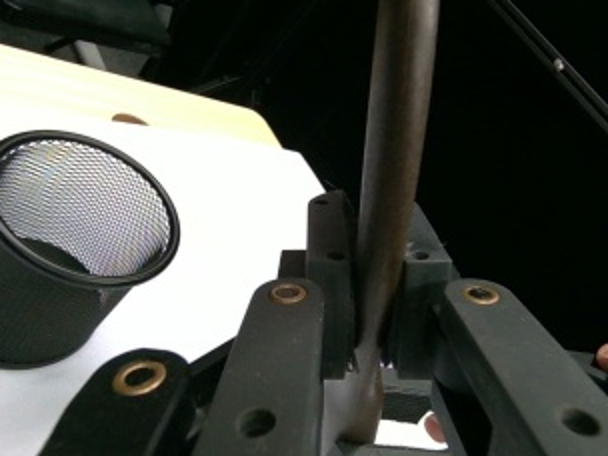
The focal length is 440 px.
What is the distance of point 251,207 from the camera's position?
472 mm

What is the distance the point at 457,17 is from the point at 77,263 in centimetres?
113.0

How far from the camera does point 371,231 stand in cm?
7.7

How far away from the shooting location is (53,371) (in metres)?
0.25

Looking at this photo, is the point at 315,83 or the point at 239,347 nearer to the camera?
the point at 239,347

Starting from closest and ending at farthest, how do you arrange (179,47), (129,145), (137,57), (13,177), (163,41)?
(13,177)
(129,145)
(163,41)
(179,47)
(137,57)

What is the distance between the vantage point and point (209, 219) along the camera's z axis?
41.6 cm

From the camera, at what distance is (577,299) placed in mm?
963

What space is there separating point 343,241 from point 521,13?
1138 mm

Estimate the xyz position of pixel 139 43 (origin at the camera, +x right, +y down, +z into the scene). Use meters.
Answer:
(-0.374, -0.422, 1.013)

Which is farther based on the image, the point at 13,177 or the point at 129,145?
the point at 129,145

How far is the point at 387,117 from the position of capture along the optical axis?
6.8 centimetres

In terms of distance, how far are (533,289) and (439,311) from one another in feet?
3.59

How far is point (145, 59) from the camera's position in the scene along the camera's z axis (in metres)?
1.61

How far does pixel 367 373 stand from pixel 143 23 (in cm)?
110.3

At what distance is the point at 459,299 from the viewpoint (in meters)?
0.07

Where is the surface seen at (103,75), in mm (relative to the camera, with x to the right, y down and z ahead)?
(-211, -162, 471)

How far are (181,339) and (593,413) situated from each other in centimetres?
30.2

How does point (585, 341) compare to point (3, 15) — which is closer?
point (3, 15)

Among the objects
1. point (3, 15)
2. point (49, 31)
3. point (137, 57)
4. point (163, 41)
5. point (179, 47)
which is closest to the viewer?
point (3, 15)

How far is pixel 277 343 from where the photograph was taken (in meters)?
0.06

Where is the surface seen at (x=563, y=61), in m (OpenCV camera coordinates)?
(0.580, -0.374, 0.931)

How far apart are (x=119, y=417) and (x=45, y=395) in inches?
9.22
